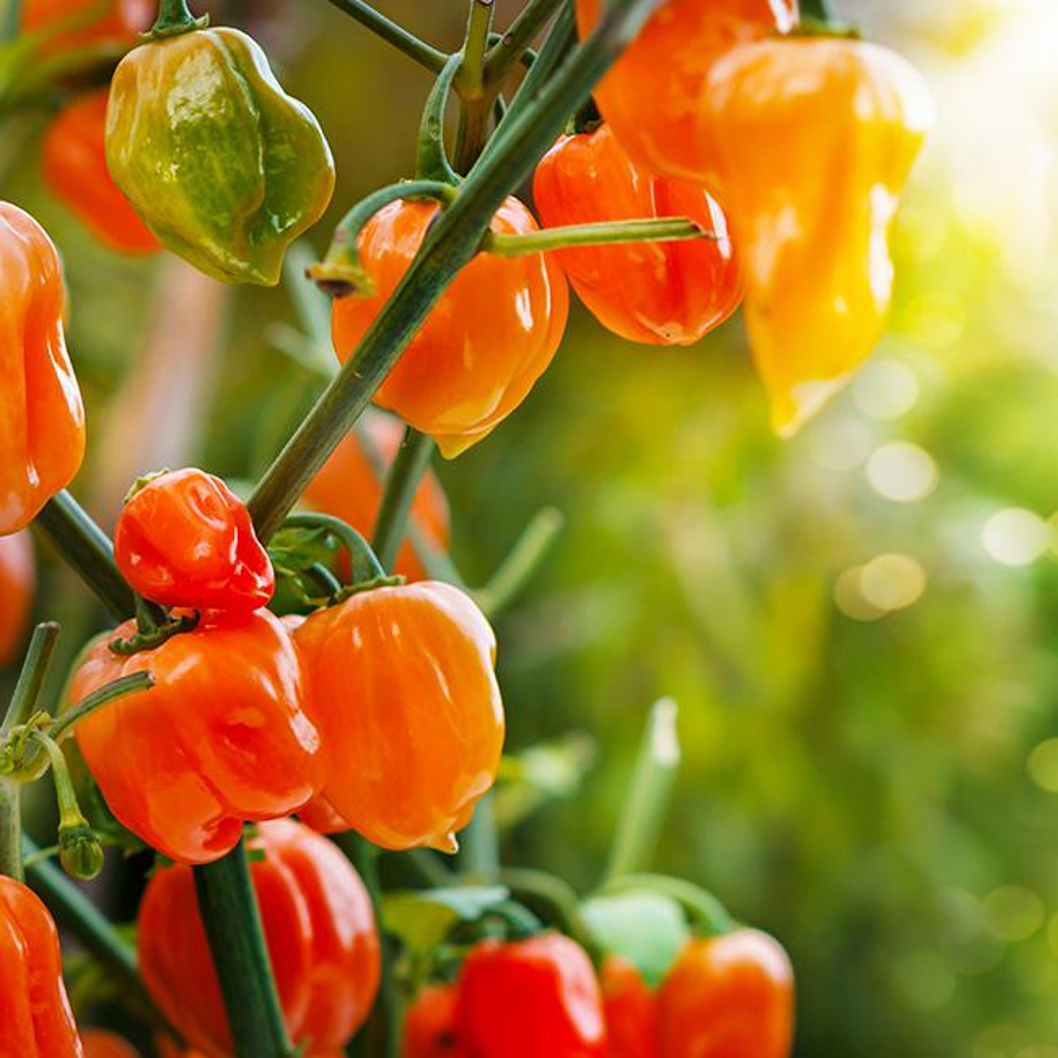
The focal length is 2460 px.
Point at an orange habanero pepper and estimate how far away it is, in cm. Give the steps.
Pixel: (402, 712)
Edges: (399, 588), (409, 845)
Apparent size = √((409 − 399)² + (845 − 588)²) = 257 px
Real size ≈ 4.3 cm
Distance = focal length × real size ÷ apparent size = 2460 × 4.3 ÷ 257 = 41.2 cm
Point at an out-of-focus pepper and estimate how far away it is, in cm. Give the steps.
Pixel: (816, 201)
Edges: (790, 432), (822, 38)
Apparent size = √((822 − 790)² + (432 − 38)²) = 395 px
Real size ≈ 5.7 cm
Distance = focal length × real size ÷ apparent size = 2460 × 5.7 ÷ 395 = 35.5 cm
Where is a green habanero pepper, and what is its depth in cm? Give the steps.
Pixel: (217, 152)
Edges: (148, 41), (279, 279)
Apparent size = √((279 − 148)² + (279 − 41)²) = 272 px
Real size ≈ 4.5 cm
Distance = focal length × real size ÷ apparent size = 2460 × 4.5 ÷ 272 = 40.7 cm
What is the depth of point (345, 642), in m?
0.413
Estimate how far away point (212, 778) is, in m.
0.403
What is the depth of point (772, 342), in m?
0.352
